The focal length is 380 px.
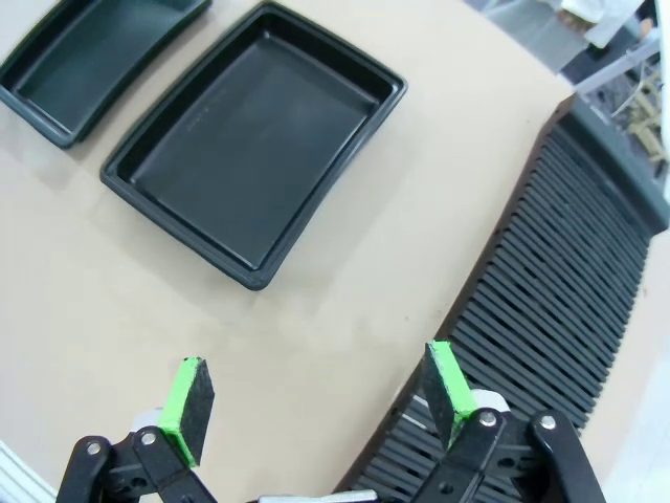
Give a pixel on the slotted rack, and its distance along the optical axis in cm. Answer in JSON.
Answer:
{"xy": [565, 272], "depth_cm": 28.2}

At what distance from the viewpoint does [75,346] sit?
8.64 inches

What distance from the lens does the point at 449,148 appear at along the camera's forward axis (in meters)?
0.295

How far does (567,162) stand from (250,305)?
0.301 m

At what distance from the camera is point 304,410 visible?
0.246 metres

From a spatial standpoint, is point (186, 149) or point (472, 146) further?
point (472, 146)

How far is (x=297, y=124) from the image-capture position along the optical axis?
0.885 feet

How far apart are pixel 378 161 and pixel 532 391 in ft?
0.715

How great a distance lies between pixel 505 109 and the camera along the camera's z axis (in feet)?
1.036

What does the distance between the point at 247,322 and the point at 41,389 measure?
0.564ft

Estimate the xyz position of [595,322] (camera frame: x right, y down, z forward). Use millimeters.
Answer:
(233, 57, 283)

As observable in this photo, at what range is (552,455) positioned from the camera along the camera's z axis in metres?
0.074

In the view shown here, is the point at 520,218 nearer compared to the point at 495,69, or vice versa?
the point at 520,218

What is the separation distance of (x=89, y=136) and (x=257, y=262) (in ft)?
0.552

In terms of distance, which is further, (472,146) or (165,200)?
(472,146)

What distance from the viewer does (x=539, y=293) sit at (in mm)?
273

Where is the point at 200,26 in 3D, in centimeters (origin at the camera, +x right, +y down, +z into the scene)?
(-11.6, -19.9, 26.8)

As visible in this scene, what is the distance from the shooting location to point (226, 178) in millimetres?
254
